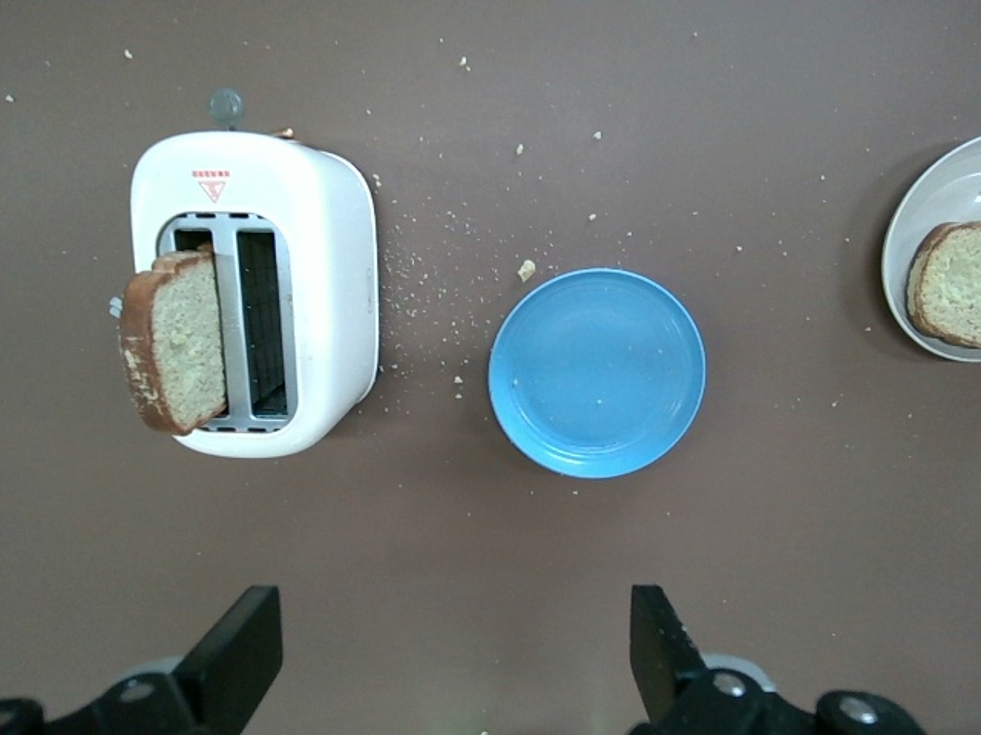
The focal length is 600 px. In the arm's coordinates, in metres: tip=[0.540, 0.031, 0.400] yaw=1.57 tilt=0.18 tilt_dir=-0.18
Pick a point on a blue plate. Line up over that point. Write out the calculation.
Blue plate: at (598, 356)
Going straight down, the gripper lands at: (497, 326)
Gap right in the picture: about 0.094 m
Gap up in the picture: about -0.028 m
Picture right, in the arm's axes = (cos(yaw), sin(yaw)) = (cos(1.57), sin(1.57)) = (0.001, 1.000)
Picture up, in the arm's axes = (-sin(yaw), cos(yaw)) = (-1.000, 0.001)
Move = gap right * picture right + gap up * picture up = 0.094 * (0.001, 1.000) + (-0.028) * (-1.000, 0.001) = (0.028, 0.094) m
New position = tip + move = (0.540, 0.031) + (0.028, 0.094) = (0.568, 0.125) m
Length of the move = sqrt(0.028^2 + 0.094^2) = 0.098 m
Lined up before moving (within 0.02 m)? 0.098 >= 0.02, so no
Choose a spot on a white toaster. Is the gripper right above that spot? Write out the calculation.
White toaster: at (284, 210)
Going straight down, the gripper lands at: (497, 326)
Gap right in the picture: about -0.130 m
Gap up in the picture: about 0.107 m
Picture right, in the arm's axes = (cos(yaw), sin(yaw)) = (cos(1.57), sin(1.57)) = (0.001, 1.000)
Picture up, in the arm's axes = (-sin(yaw), cos(yaw)) = (-1.000, 0.001)
Move = gap right * picture right + gap up * picture up = -0.130 * (0.001, 1.000) + 0.107 * (-1.000, 0.001) = (-0.107, -0.130) m
New position = tip + move = (0.540, 0.031) + (-0.107, -0.130) = (0.433, -0.099) m
Length of the move = sqrt((-0.107)^2 + (-0.130)^2) = 0.168 m
Lined up (within 0.02 m)? 0.168 >= 0.02, so no
